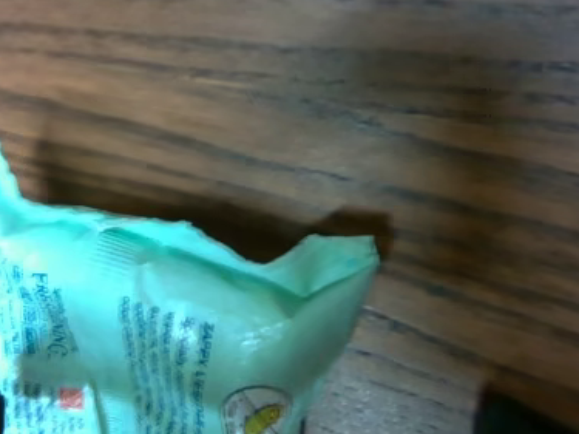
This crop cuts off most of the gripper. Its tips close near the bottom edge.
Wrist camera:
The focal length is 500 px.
[request] Looking at the image, is the green packet at pixel 164,343 situated on the gripper's left or right?
[reply] Left, I think.
